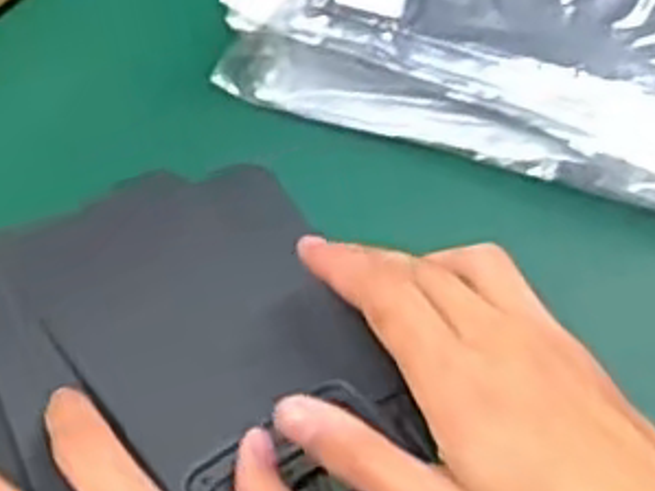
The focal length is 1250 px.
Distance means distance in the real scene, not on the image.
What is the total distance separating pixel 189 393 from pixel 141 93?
0.451 feet

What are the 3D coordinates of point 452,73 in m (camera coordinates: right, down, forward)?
(0.048, -0.066, 0.477)

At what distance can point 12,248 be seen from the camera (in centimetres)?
45.1

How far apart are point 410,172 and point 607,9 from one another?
10.1 centimetres

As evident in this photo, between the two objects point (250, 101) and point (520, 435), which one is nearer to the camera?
point (520, 435)

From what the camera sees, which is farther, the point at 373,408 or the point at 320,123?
the point at 320,123

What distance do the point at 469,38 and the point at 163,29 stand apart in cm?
12.9

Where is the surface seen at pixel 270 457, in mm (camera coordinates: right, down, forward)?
(-18, 66, 401)

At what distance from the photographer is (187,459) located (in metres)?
0.412

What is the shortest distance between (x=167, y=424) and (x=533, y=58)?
193 mm

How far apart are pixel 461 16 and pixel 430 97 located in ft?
0.112

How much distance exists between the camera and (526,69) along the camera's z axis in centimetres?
47.4

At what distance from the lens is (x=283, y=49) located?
49.7 centimetres

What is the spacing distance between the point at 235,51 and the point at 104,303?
0.123 meters

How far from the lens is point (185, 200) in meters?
0.469

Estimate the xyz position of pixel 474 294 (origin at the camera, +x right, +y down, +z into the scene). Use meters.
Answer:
(0.047, 0.016, 0.407)

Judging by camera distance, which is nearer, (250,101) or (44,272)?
(44,272)

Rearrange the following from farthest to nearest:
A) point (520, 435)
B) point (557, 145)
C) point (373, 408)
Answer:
1. point (557, 145)
2. point (373, 408)
3. point (520, 435)

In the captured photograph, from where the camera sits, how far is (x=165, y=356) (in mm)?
432

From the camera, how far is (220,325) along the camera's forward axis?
17.29 inches

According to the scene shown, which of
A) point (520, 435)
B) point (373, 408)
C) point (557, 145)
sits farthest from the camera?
point (557, 145)

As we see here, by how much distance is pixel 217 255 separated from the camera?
45.4 cm

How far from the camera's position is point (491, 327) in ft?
1.273
